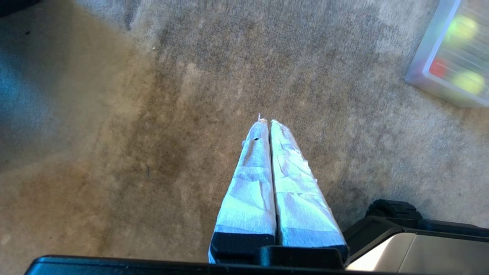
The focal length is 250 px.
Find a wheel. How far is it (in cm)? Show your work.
Position in the image: (384, 208)
Opposite edges: (368, 207), (416, 210)
Span in pixels = sqrt((416 - 368)^2 + (210 - 207)^2) = 48 px
Physical span: about 10.0 cm
Distance = focal length * physical span / span in pixels = 250 * 10.0 / 48 = 52.1 cm
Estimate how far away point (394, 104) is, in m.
0.584
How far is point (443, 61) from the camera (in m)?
0.535
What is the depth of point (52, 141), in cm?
56.9
